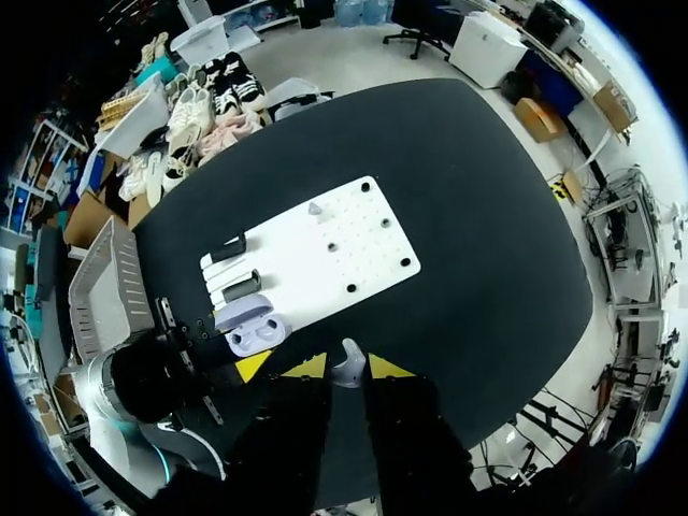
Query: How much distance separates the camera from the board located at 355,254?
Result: 30.4 centimeters
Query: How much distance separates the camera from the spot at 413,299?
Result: 30.4 centimeters
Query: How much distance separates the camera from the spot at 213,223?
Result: 32.1 centimeters
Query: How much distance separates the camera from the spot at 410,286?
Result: 30.6 centimeters
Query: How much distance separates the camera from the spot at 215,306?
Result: 29.8 centimeters
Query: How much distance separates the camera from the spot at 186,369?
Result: 15.3 centimeters
